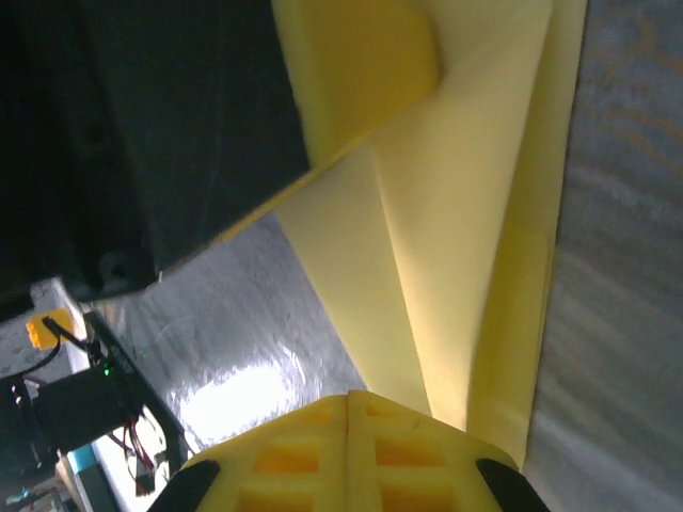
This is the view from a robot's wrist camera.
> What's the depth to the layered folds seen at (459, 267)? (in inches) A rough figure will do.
Roughly 4 inches.
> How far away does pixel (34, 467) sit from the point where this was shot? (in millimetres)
It's 307 millimetres away.
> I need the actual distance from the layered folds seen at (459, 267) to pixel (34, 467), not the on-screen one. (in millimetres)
Best guess: 365 millimetres.
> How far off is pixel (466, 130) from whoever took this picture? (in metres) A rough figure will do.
0.09 metres.
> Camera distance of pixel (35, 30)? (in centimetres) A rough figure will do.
7 centimetres, roughly.
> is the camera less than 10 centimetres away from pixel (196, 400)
nope
